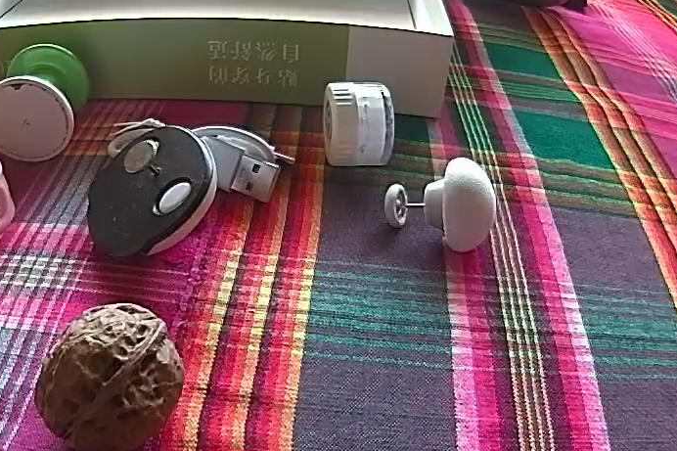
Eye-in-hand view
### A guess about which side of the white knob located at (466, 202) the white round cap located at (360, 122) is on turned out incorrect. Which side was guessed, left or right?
right

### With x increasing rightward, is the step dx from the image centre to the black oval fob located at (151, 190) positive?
no

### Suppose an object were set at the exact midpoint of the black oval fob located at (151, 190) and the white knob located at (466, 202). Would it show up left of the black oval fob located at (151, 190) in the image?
no

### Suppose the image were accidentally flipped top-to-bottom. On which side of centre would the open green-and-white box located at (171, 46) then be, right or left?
left

